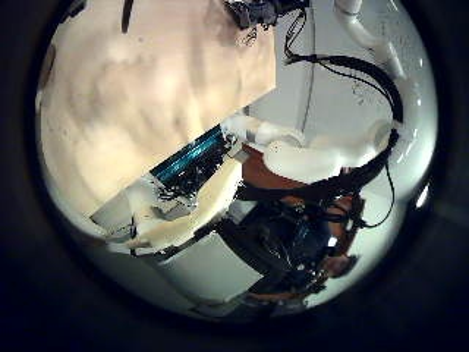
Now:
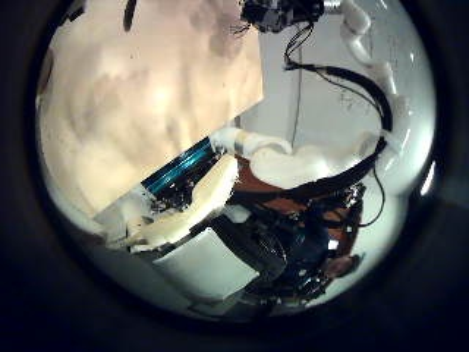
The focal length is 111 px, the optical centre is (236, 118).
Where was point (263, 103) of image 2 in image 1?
[274, 91]
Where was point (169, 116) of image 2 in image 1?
[177, 105]
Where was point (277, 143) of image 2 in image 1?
[290, 134]
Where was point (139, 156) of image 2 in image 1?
[148, 145]
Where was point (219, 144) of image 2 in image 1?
[230, 132]
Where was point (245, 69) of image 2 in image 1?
[256, 57]
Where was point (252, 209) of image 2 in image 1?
[259, 199]
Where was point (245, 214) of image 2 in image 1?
[251, 203]
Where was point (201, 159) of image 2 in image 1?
[211, 147]
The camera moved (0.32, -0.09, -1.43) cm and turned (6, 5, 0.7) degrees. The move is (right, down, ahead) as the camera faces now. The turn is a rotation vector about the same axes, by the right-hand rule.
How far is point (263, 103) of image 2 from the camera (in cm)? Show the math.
Same point in image 1: (274, 91)
Lens distortion: small
Corrected for the turn = (274, 91) rotated by (-6, -5, -0.7) degrees = (263, 103)
Parallax in x = 263 - 263 = 0 px, too small to triangulate
Depth by eye: about 127.0 cm
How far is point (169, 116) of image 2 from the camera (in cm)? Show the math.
Same point in image 1: (177, 105)
Lens distortion: too large to triangulate
Depth by eye: about 27.8 cm
